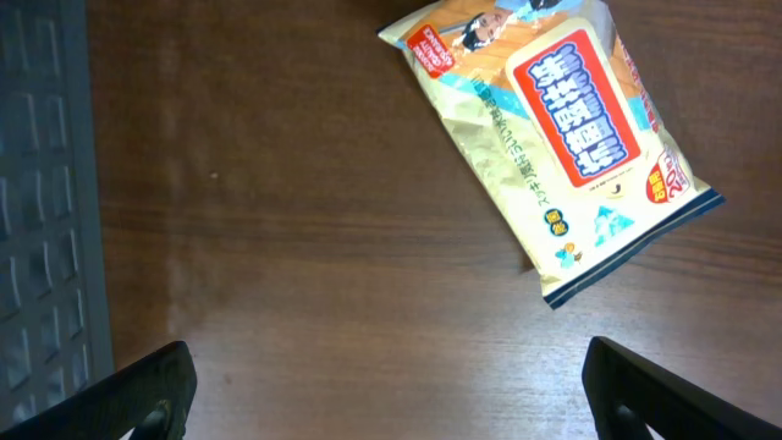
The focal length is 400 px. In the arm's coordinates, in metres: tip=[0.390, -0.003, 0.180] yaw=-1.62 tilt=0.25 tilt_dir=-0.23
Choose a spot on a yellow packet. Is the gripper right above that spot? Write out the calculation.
Yellow packet: pixel (522, 65)
Spot straight below the gripper: (378, 213)
Error right in the picture: about 0.083 m
Error up in the picture: about 0.095 m
Picture right, in the arm's axes = (cos(yaw), sin(yaw)) = (cos(-1.62), sin(-1.62)) = (-0.049, -0.999)
Picture up, in the arm's axes = (-sin(yaw), cos(yaw)) = (0.999, -0.049)
Move = error right * picture right + error up * picture up = 0.083 * (-0.049, -0.999) + 0.095 * (0.999, -0.049) = (0.091, -0.088) m
New position = tip + move = (0.390, -0.003) + (0.091, -0.088) = (0.481, -0.091) m
Length of the move = sqrt(0.091^2 + (-0.088)^2) = 0.127 m
Lined up (within 0.02 m)? 0.127 >= 0.02, so no
